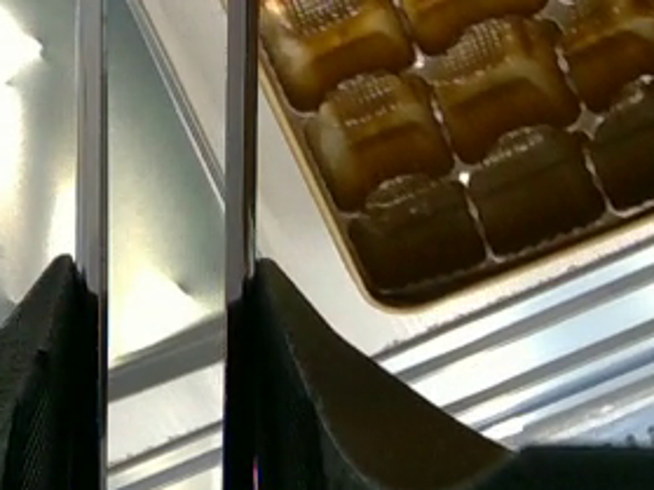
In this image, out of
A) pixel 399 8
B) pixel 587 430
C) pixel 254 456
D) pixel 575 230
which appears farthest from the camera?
pixel 587 430

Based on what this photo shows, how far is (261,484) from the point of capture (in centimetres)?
10.8

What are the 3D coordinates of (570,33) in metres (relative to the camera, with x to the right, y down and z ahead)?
(0.076, -0.067, 0.299)

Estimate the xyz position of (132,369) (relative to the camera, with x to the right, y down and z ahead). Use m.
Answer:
(-0.085, 0.054, 0.398)

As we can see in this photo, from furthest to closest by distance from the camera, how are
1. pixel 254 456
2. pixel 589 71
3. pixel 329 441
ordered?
pixel 589 71 → pixel 254 456 → pixel 329 441

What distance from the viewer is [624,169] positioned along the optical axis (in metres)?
0.333

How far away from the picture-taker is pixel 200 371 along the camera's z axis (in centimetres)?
40.7

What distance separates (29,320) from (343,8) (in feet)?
0.646

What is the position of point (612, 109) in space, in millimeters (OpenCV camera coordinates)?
(93, -46, 318)

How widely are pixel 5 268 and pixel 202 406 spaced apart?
0.113m

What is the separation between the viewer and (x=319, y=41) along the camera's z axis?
0.950 feet

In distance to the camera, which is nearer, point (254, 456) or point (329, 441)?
point (329, 441)

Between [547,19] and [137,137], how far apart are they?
15.0 cm

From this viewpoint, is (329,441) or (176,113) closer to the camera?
(329,441)

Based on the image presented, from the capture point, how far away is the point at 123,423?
41.8 cm

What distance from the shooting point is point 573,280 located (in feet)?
1.369

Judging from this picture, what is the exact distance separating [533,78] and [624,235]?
0.066m

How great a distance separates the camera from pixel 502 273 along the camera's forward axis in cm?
33.7

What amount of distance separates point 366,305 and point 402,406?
12.45 inches

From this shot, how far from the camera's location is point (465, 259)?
339 mm

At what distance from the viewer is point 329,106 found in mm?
302

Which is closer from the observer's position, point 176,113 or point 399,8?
point 399,8
